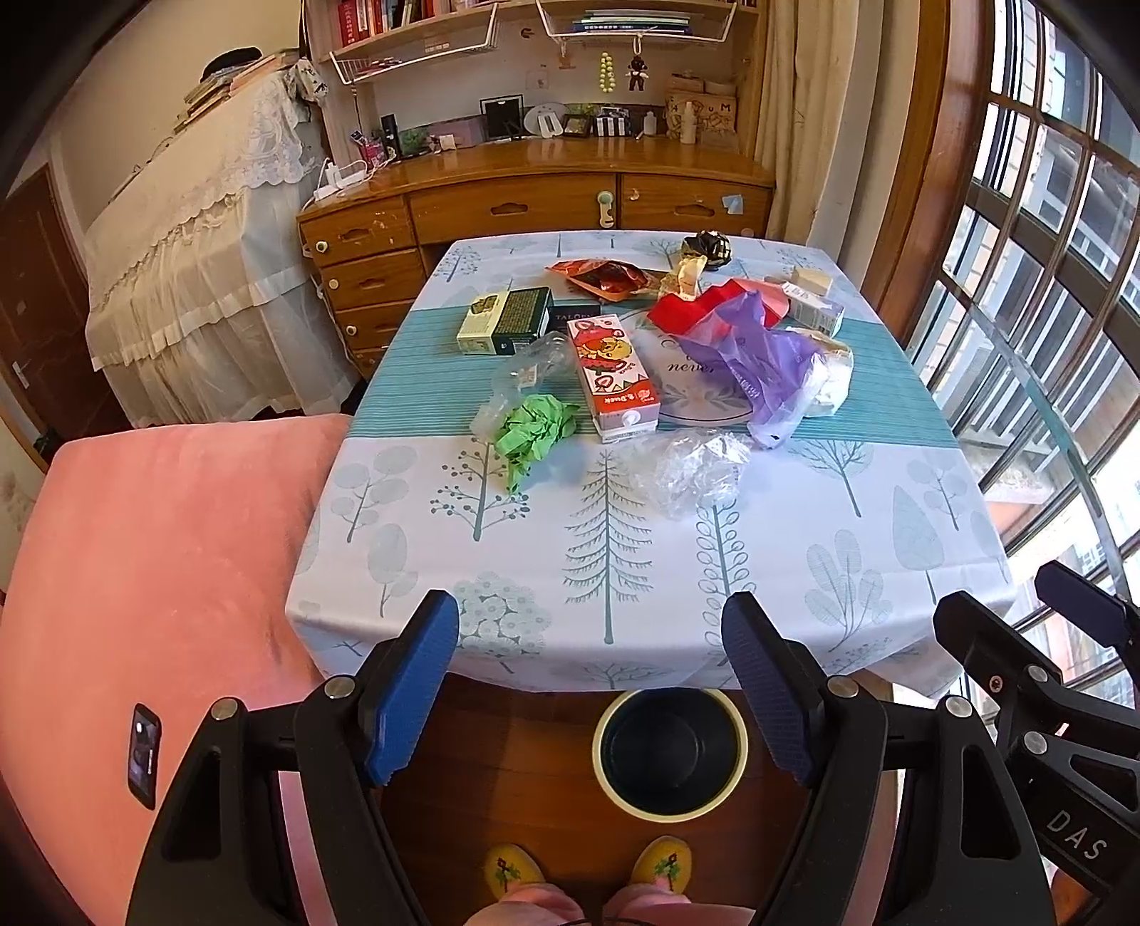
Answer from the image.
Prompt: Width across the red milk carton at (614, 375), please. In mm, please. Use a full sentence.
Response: Width-wise, the red milk carton at (614, 375) comes in at 51 millimeters.

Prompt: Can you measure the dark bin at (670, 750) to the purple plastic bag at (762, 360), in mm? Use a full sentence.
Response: The distance from the dark bin at (670, 750) to the purple plastic bag at (762, 360) is 725 millimeters.

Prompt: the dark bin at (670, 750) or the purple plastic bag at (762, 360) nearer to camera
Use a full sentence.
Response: Comparing the dark bin at (670, 750) and the purple plastic bag at (762, 360), the smaller distance from the camera belongs to the purple plastic bag.

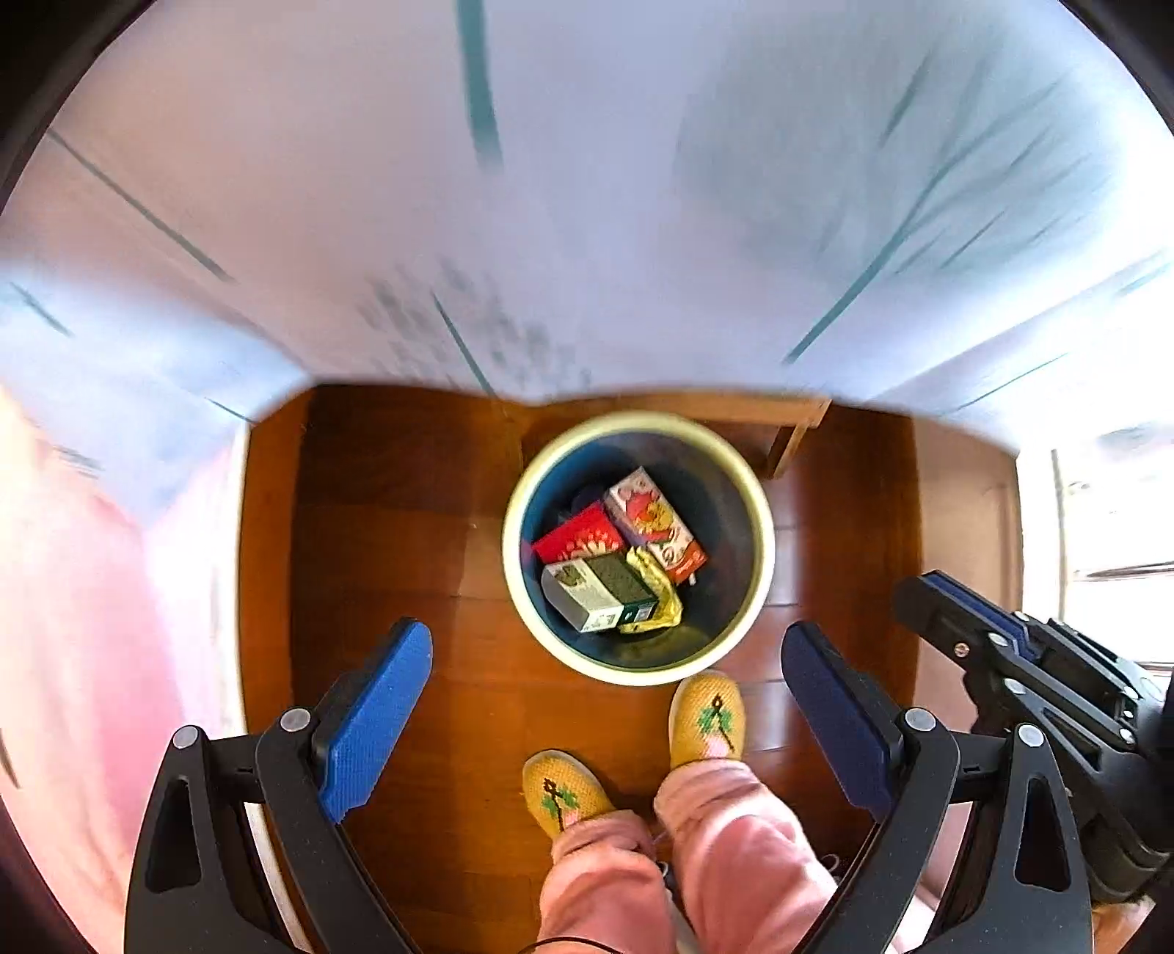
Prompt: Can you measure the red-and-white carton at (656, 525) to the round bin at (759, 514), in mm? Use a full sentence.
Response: The distance from the red-and-white carton at (656, 525) to the round bin at (759, 514) is 120 millimeters.

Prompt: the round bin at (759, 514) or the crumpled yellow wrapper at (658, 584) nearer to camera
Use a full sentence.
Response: Comparing the round bin at (759, 514) and the crumpled yellow wrapper at (658, 584), the smaller distance from the camera belongs to the round bin.

